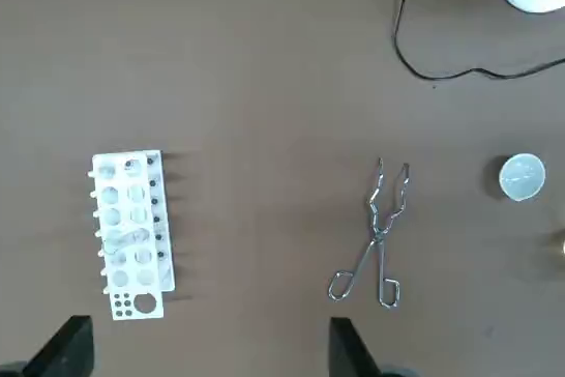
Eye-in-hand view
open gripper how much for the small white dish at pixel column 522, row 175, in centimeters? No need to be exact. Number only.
7
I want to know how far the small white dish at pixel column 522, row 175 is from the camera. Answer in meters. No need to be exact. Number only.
0.58
